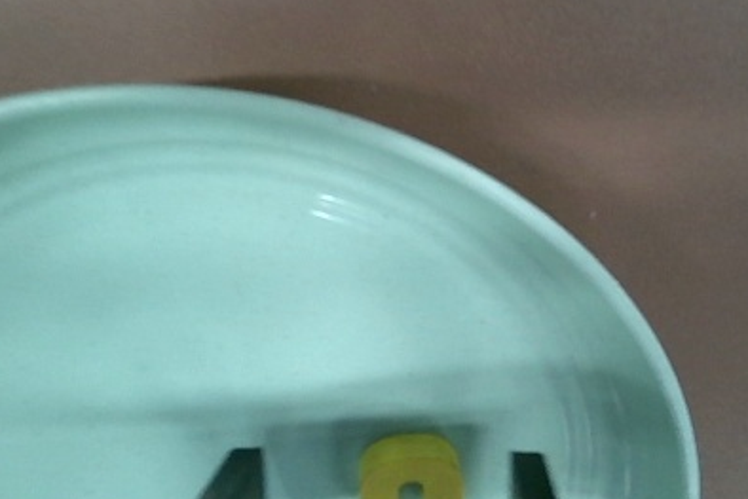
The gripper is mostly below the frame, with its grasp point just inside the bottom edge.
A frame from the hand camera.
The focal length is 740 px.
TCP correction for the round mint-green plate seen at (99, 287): 0.056 metres to the left; 0.049 metres up
